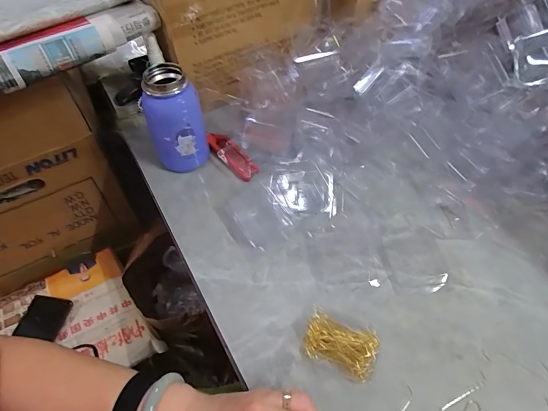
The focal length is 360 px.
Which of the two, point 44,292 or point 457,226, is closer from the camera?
point 457,226

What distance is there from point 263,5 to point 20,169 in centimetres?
47.7

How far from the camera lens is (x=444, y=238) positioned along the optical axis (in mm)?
460

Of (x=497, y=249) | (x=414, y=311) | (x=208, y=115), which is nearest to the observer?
(x=414, y=311)

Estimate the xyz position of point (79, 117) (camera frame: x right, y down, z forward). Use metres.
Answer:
(-0.320, -0.145, 0.592)

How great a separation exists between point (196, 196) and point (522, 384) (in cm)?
43.4

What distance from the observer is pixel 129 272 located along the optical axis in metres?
0.74

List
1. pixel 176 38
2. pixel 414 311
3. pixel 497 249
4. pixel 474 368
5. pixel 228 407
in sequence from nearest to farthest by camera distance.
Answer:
1. pixel 228 407
2. pixel 474 368
3. pixel 414 311
4. pixel 497 249
5. pixel 176 38

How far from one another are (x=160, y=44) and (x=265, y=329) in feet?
1.47

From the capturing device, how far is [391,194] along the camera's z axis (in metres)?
0.51

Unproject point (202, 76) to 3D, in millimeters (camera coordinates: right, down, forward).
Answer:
(-116, -209, 587)

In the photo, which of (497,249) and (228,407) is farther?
(497,249)

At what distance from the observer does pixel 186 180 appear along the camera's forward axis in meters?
0.54

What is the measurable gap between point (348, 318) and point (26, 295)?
0.66 meters

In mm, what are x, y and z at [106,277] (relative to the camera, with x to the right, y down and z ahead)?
(-347, 149, 748)

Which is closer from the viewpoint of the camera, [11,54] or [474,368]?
[474,368]

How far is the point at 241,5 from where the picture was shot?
54.4 centimetres

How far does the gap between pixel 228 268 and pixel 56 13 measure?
412mm

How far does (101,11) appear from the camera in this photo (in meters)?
0.51

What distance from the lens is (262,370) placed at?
36.8 cm

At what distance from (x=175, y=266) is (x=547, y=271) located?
66.4 cm

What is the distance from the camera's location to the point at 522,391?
0.35 m

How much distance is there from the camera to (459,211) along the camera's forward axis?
18.94 inches
